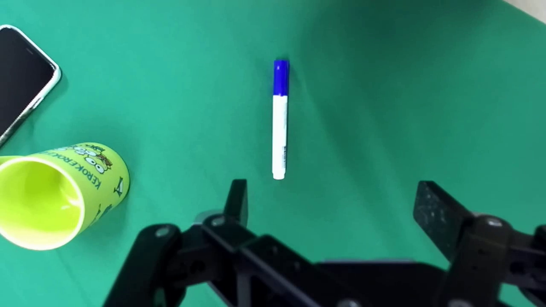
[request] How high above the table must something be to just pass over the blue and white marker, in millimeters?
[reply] 16mm
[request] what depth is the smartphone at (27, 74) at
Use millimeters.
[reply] 339mm
